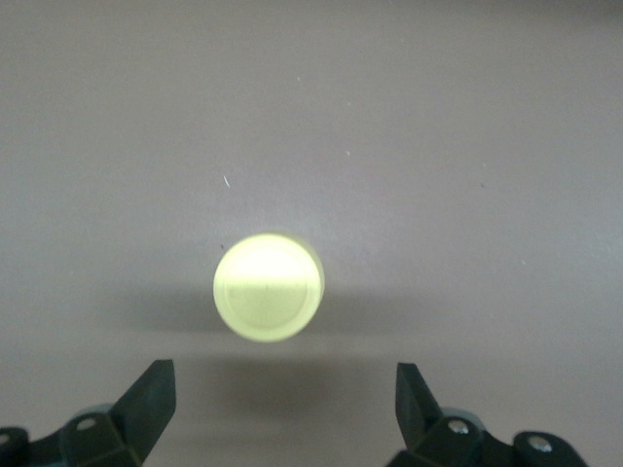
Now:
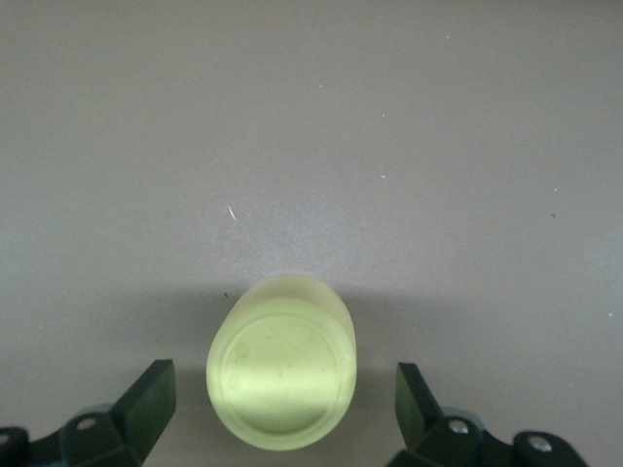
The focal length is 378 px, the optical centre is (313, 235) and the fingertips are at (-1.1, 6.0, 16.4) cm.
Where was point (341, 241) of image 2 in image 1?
[314, 204]
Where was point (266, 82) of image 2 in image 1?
[252, 74]
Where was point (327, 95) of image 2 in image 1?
[303, 86]
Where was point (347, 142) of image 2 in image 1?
[319, 125]
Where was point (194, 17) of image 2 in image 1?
[193, 20]
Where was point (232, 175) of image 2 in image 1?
[226, 151]
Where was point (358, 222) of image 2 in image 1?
[328, 189]
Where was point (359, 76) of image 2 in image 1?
[329, 70]
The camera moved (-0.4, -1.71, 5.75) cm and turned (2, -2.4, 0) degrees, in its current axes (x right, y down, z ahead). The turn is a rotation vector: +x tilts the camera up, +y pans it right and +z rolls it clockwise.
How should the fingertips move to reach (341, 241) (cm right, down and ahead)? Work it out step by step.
Match in image 1: (314, 204)
Lens distortion: small
Without the rotation = (314, 204) rotated by (-2, 2.4, 0) degrees = (330, 217)
Disparity in y = 217 − 241 = -24 px
Pixels from centre = 217 − 235 = -18 px
Depth = (focal length × move down − pixels from centre × move ahead) / disparity = (378 × (-1.71) − (-18) × 5.75) / (-24) = (-646.38 − (-103.5)) / (-24) = -542.88 / (-24) = 22.6 cm
Right of the camera = (x − centre x) × depth / focal length = (341 − 313) × 22.6 / 378 = 1.7 cm
Down from the camera = (y − centre y) × depth / focal length = (241 − 235) × 22.6 / 378 = 0.4 cm
From the fingertips = (right, down, depth) − fingertips = (1.7, 0.4, 22.6) − (-1.1, 6.0, 16.4) = (2.8, -5.6, 6.2) cm
Would closing now pinch that exact spot? no
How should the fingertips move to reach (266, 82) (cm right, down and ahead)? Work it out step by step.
Match in image 1: (252, 74)
Lens distortion: small
Without the rotation = (252, 74) rotated by (-2, 2.4, 0) degrees = (269, 90)
Disparity in y = 90 − 82 = 8 px, too small to triangulate
Depth by eye ≈ 23.7 cm
Right of the camera = (x − centre x) × depth / focal length = (266 − 313) × 23.7 / 378 = -2.9 cm
Down from the camera = (y − centre y) × depth / focal length = (82 − 235) × 23.7 / 378 = -9.6 cm
From the fingertips = (right, down, depth) − fingertips = (-2.9, -9.6, 23.7) − (-1.1, 6.0, 16.4) = (-1.8, -15.6, 7.3) cm
Would closing now pinch that exact spot? no
